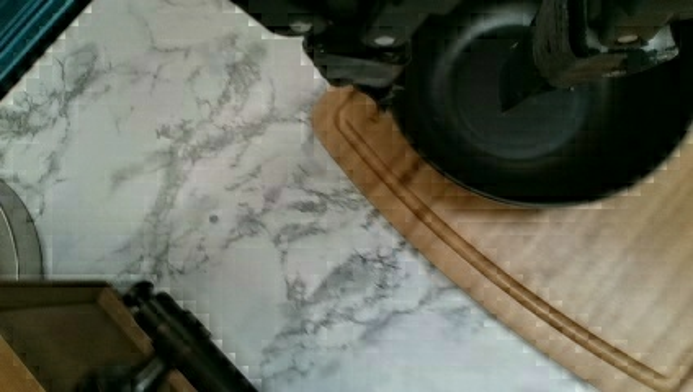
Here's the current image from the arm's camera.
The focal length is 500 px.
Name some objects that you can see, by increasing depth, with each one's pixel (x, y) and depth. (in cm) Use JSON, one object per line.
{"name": "brown tray", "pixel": [51, 334], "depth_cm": 28.6}
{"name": "wooden cutting board", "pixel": [603, 289], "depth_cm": 30.5}
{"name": "black frying pan", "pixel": [589, 142], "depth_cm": 31.5}
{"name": "round metal lid", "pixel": [20, 250], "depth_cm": 37.7}
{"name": "teal plastic object", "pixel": [28, 28], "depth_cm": 41.0}

